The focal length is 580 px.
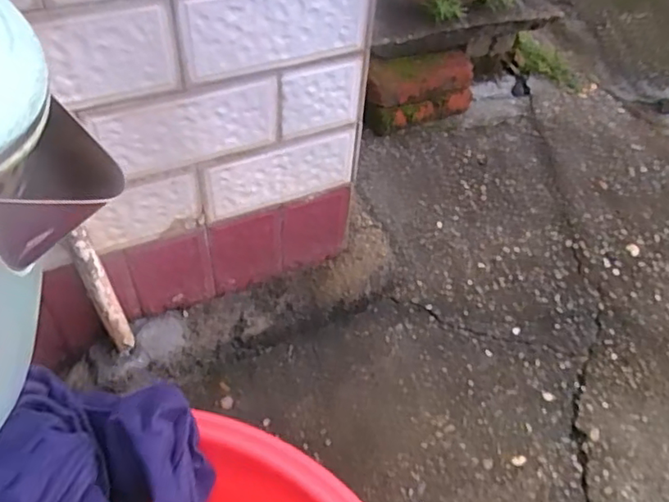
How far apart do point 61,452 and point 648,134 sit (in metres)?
1.278

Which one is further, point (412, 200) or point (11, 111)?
point (412, 200)

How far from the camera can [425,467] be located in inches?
28.81

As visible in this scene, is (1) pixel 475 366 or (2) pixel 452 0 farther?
(2) pixel 452 0

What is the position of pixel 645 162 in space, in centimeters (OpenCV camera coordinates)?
(62.8, -17.8, 115.4)

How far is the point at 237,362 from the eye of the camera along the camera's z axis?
0.823 m

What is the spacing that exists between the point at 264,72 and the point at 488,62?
2.934 feet

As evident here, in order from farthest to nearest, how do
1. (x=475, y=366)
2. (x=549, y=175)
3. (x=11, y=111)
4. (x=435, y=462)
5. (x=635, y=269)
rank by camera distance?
(x=549, y=175), (x=635, y=269), (x=475, y=366), (x=435, y=462), (x=11, y=111)

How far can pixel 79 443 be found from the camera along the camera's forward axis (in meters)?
0.482

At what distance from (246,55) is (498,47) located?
88.9 cm

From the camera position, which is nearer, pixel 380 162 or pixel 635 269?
pixel 635 269

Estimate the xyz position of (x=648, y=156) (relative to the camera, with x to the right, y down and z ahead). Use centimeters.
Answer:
(64.3, -19.5, 117.3)

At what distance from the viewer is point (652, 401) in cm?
79.2

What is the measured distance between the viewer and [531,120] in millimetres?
1220

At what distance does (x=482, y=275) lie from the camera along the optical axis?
929 millimetres

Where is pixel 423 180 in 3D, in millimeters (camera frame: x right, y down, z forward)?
(167, -134, 1077)

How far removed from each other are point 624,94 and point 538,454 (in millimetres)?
1136

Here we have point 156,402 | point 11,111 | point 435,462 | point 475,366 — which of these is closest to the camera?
point 11,111

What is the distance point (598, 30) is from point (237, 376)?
156.5 cm

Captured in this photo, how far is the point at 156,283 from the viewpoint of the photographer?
745mm

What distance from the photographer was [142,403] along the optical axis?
1.648ft

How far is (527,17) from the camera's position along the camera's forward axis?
1.190m

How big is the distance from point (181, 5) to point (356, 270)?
480 mm
